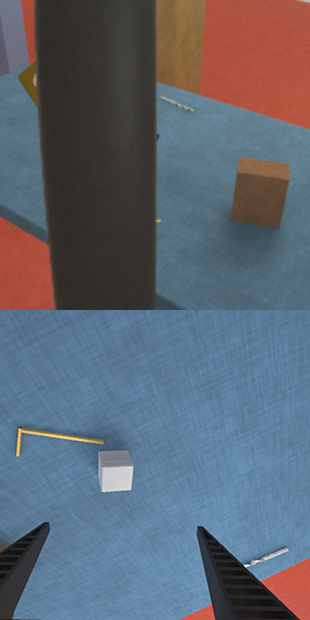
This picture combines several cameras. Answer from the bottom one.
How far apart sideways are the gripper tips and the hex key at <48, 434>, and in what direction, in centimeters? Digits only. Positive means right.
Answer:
-6.6
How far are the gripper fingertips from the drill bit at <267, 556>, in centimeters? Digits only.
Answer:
34.5
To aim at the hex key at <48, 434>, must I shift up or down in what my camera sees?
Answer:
up
